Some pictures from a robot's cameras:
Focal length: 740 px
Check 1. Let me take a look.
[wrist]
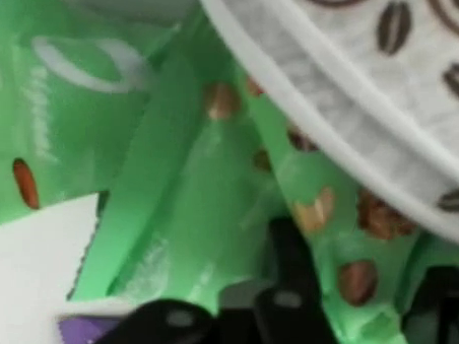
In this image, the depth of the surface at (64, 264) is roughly 26.4 centimetres.
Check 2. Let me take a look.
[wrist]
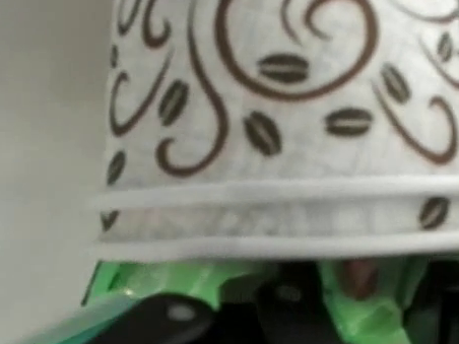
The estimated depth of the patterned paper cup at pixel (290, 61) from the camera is 12.5 centimetres.
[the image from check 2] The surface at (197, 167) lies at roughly 12.7 centimetres from the camera.
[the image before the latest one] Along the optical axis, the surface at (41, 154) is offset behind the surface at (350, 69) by 7.7 centimetres.
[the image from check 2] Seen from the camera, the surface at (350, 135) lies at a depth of 12.2 centimetres.
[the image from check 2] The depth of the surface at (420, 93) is 12.8 centimetres.
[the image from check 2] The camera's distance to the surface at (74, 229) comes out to 24.4 centimetres.
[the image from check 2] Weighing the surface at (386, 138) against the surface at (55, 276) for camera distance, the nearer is the surface at (386, 138).
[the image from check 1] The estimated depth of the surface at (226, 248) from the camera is 16.9 centimetres.
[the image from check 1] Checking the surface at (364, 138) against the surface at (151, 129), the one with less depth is the surface at (364, 138).
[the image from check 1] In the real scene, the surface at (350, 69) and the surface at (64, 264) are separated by 17.8 centimetres, point to point.
